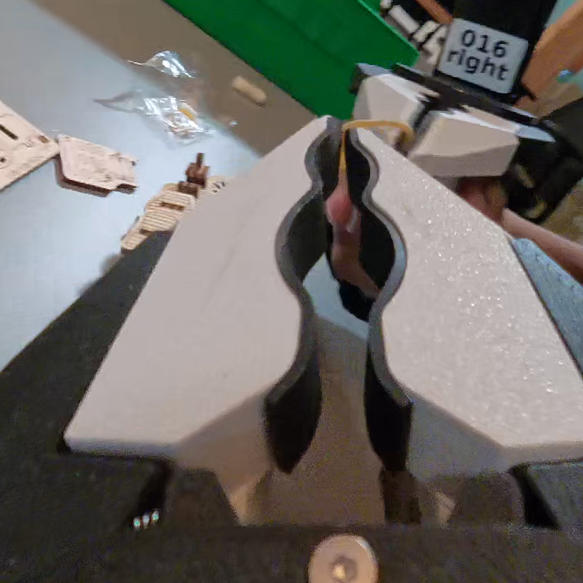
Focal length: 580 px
Question: I want to know how far point (x=254, y=336) is from point (x=278, y=191).
Options: 3.4 cm | 5.1 cm
Answer: 3.4 cm

Question: Along the viewing direction, how far away is point (x=515, y=41)?
Options: 36.2 cm | 25.3 cm
Answer: 25.3 cm

Question: how far between point (x=63, y=472) and point (x=454, y=222)
Options: 21.6 cm | 6.5 cm | 11.9 cm
Answer: 6.5 cm

Question: i need the depth for point (x=254, y=336)
Options: 2.0 cm | 8.1 cm | 16.1 cm | 4.1 cm
Answer: 8.1 cm

Question: Tell me whether point (x=278, y=191) is closer to the camera than point (x=168, y=323).
Options: No | Yes
Answer: No

